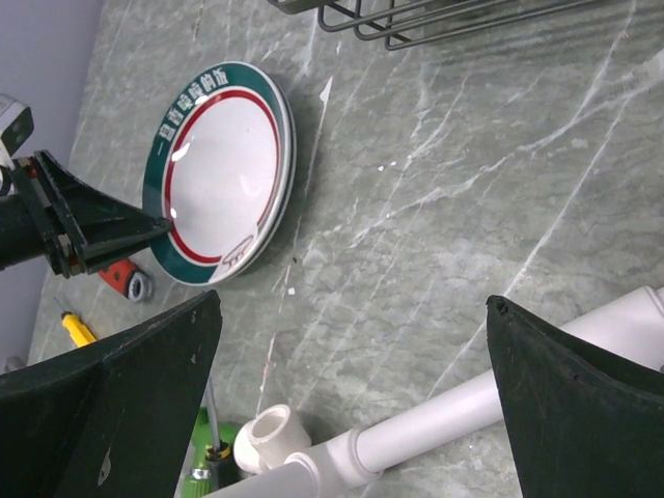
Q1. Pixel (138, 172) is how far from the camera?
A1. Around 55.6 centimeters.

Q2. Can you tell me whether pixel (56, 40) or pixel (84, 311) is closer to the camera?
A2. Pixel (84, 311).

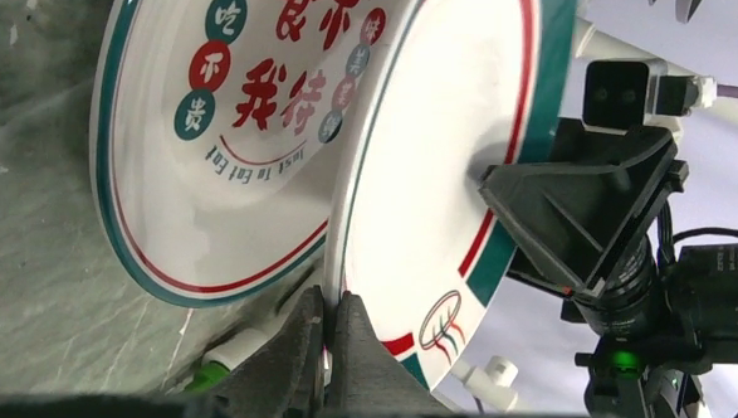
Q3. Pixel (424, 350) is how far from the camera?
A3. Around 23.1 centimeters.

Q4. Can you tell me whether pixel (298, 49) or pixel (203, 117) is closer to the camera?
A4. Pixel (203, 117).

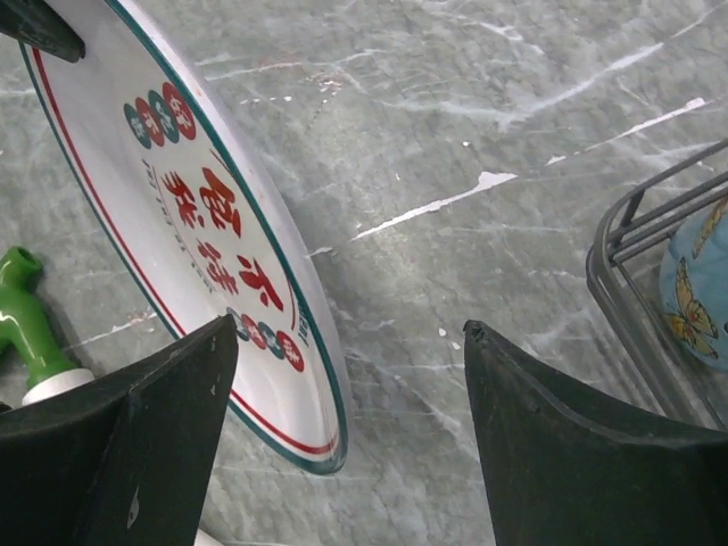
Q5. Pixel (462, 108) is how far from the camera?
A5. Around 29.2 centimeters.

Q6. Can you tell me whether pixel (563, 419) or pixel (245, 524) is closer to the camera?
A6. Pixel (563, 419).

